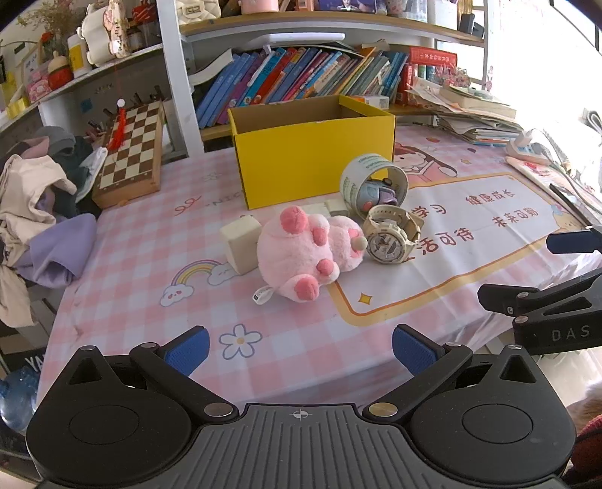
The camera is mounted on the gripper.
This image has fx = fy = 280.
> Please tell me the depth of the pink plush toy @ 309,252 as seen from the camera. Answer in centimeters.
Around 24.0 centimeters.
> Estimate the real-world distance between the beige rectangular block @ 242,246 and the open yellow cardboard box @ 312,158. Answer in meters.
roughly 0.172 meters
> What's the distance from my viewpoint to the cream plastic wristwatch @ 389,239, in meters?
Roughly 0.287 meters.
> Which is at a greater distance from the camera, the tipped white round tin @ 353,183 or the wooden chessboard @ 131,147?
It's the wooden chessboard.
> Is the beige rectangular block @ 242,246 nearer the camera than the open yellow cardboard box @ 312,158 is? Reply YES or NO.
YES
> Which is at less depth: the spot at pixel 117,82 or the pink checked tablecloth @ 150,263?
The pink checked tablecloth @ 150,263 is closer.
